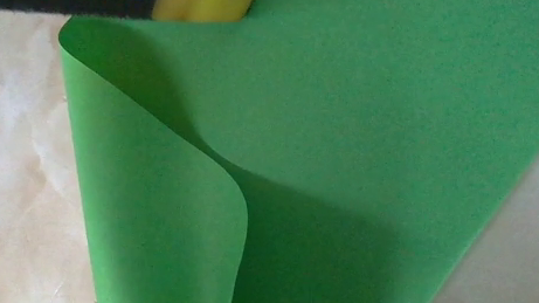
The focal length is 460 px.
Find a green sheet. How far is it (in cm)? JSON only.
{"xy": [358, 123], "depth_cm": 8.2}
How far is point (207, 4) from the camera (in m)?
0.07
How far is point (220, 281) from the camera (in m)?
0.10
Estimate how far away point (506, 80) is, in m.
0.07
